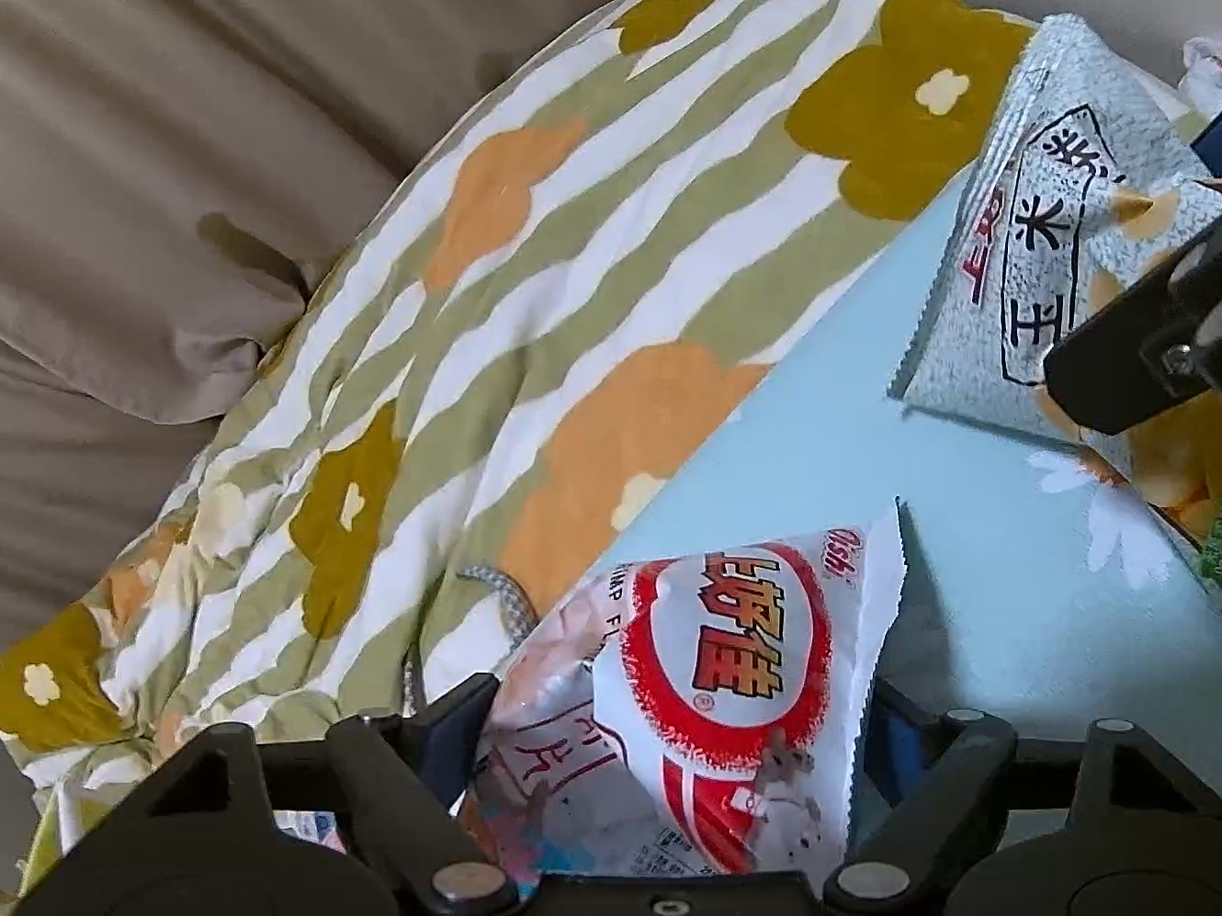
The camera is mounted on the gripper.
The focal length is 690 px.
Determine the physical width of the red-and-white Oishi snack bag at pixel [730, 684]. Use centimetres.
I'd put it at 4.9 cm.
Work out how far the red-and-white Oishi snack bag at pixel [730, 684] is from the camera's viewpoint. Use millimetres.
Looks like 117 mm.
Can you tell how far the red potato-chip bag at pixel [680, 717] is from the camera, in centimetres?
Approximately 11.2 cm.
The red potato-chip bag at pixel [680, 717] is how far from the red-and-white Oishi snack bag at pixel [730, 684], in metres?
0.011 m
